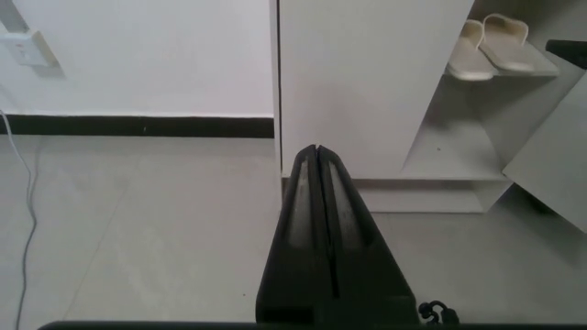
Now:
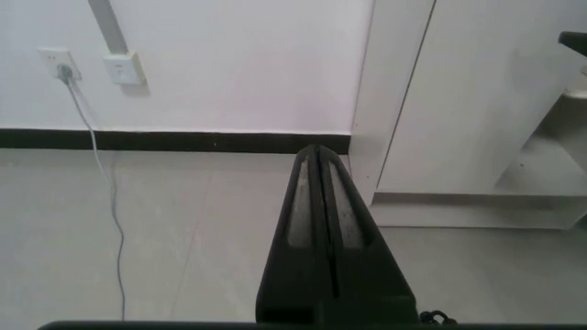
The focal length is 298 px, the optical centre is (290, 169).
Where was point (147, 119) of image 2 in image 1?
[67, 103]
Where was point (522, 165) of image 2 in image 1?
[439, 148]
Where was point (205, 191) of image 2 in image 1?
[127, 175]
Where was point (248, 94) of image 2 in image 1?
[164, 77]
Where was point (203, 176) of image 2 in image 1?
[127, 160]
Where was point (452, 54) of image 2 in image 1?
[310, 29]
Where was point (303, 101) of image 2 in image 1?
[222, 83]
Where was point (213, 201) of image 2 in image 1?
[132, 185]
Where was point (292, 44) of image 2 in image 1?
[198, 23]
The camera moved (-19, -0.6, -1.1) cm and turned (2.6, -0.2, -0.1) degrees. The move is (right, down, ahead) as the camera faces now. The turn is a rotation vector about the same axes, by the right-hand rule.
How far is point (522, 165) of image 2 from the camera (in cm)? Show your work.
In image 1: (439, 148)
Lens distortion: too large to triangulate
Depth by eye: about 63.6 cm
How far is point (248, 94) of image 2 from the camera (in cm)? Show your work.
In image 1: (164, 77)
Lens distortion: small
With the camera's turn undone = (164, 77) rotated by (-2.6, 0.2, 0.1) degrees = (167, 92)
Disparity in x = 167 - 248 = -81 px
Pixels from centre = 167 - 290 = -123 px
Depth = (focal length * move right - pixels from centre * move ahead) / disparity = (298 * (-19) - (-123) * (-1.1)) / (-81) = (-5662 - 135.3) / (-81) = -5797.3 / (-81) = 71.6 cm
